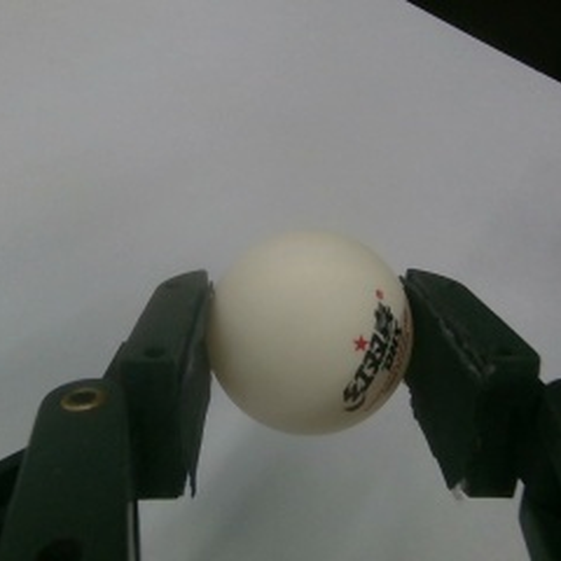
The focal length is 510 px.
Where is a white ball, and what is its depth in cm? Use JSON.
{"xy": [309, 321], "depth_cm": 7.1}
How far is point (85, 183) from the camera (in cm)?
21.4
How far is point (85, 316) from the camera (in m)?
0.176
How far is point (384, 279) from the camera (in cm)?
7.8
